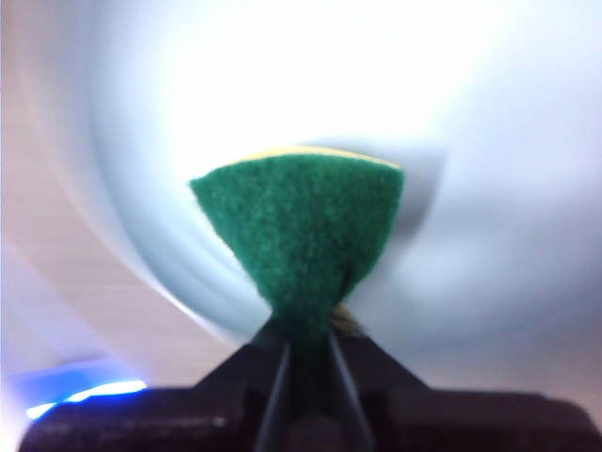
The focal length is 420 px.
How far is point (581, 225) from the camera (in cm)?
18.0
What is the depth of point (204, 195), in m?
0.14
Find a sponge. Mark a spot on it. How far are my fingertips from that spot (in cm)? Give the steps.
Where the fingertips would meet: at (308, 306), depth ≈ 13.4 cm
Sponge: at (304, 214), depth ≈ 11.8 cm
Ahead = object depth - fingertip depth = 11.8 - 13.4 = -1.6 cm
Right of the fingertips ≈ -0.1 cm
Down from the fingertips ≈ -2.9 cm
Straight-line distance = √(ahead² + right² + down²) = √((-1.6)² + (-0.1)² + (-2.9)²) = 3.3 cm
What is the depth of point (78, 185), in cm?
23.1
